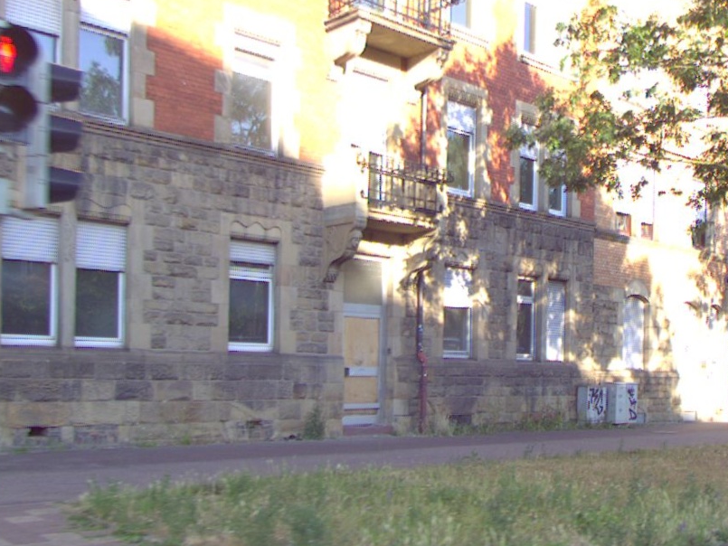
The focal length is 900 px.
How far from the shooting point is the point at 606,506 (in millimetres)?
8286

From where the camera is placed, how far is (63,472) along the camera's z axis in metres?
11.3

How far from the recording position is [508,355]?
20.5 m

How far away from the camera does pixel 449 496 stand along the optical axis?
343 inches

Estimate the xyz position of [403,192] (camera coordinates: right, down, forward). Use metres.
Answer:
(0.85, -1.58, 18.80)

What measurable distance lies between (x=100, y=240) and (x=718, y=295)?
19075 mm

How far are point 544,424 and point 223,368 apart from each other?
8417 mm

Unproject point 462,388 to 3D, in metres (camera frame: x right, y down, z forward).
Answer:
(2.18, 2.43, 19.51)

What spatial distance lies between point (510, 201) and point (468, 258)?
72.4 inches

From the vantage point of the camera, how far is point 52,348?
14.0m

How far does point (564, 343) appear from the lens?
2220 cm

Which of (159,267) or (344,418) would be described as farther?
(344,418)

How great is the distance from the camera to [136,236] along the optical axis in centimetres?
1506

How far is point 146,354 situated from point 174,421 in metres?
1.20

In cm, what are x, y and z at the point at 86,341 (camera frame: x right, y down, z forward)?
(-441, 108, 1468)

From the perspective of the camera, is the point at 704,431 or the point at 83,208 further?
the point at 704,431

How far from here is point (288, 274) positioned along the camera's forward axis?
665 inches

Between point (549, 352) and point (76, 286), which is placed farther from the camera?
point (549, 352)

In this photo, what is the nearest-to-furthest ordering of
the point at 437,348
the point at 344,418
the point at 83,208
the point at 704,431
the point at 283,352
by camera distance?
the point at 83,208 → the point at 283,352 → the point at 344,418 → the point at 437,348 → the point at 704,431

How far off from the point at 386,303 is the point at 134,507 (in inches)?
417

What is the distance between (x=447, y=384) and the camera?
19.2 metres

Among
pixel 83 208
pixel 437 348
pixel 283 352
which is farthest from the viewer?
pixel 437 348

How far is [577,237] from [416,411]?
6.80m
